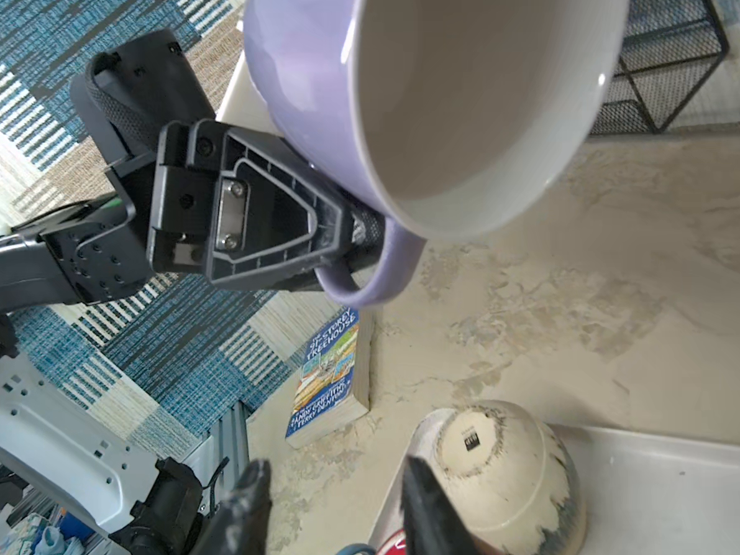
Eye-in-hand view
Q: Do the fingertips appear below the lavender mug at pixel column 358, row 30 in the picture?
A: Yes
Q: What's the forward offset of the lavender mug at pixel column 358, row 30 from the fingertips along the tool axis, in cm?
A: About 2.2 centimetres
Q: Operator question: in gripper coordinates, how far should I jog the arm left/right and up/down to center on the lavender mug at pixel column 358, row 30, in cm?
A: Right by 0.5 centimetres, then up by 8.5 centimetres
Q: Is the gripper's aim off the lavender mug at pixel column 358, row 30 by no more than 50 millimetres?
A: No
